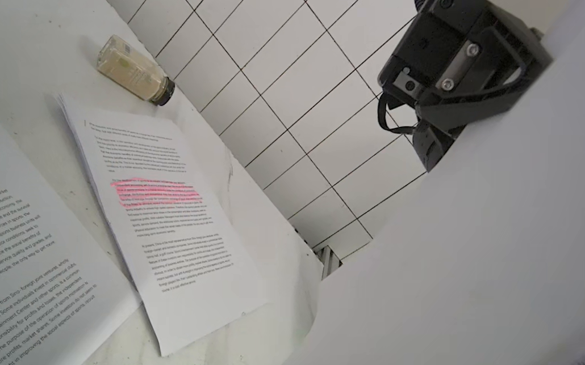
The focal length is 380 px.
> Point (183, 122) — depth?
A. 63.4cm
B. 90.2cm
A. 63.4cm
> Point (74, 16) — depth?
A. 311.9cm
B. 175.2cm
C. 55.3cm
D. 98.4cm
C. 55.3cm
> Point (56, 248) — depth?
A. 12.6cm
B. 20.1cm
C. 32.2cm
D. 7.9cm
C. 32.2cm
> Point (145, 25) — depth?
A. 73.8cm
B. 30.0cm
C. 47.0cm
A. 73.8cm
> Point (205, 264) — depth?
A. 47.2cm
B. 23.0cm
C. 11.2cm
A. 47.2cm
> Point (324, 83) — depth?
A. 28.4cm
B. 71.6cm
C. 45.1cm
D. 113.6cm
B. 71.6cm
